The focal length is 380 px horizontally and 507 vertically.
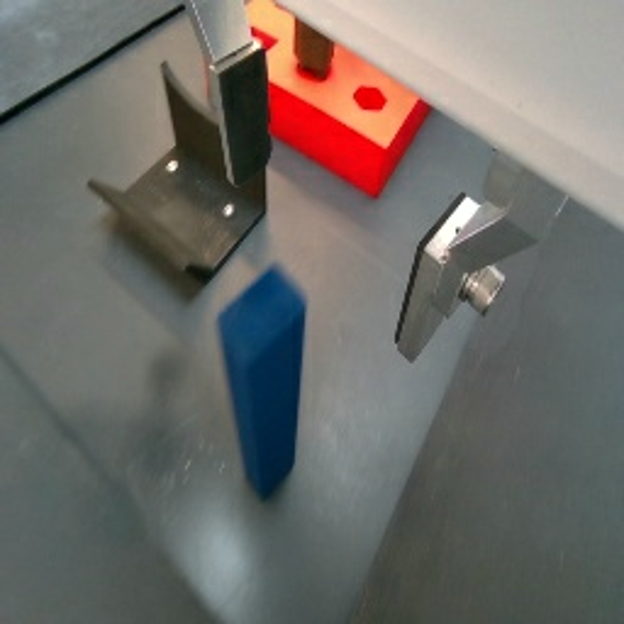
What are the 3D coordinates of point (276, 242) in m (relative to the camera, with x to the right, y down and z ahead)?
(-0.027, -0.050, 0.363)

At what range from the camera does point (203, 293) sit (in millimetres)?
334

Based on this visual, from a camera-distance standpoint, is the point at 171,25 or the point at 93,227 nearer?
the point at 93,227

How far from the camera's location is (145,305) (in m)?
0.33

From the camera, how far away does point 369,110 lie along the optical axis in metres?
0.41

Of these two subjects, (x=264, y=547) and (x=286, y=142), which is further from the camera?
(x=286, y=142)

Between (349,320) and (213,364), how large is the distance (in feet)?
0.39

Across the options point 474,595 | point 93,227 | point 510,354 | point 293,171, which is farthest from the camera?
point 293,171

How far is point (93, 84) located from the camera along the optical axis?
1.490 ft

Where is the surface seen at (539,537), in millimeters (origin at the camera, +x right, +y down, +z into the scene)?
(118, 85, 189)

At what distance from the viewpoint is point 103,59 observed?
477 millimetres

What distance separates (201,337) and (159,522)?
0.361 feet

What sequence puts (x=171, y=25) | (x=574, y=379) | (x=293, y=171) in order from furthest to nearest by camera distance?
(x=171, y=25)
(x=293, y=171)
(x=574, y=379)

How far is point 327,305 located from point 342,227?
0.07 m

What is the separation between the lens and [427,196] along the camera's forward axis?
40.2cm

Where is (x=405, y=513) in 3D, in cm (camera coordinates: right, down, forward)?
(6.6, 9.9, 24.9)

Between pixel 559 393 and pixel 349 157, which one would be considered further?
pixel 349 157

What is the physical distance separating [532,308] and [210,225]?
27.9 cm

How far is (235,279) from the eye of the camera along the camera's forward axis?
1.122 feet

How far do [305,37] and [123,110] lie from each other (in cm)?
22.2

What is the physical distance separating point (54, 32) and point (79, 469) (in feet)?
1.32

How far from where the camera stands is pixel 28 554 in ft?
0.65

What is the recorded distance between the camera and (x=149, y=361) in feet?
0.99
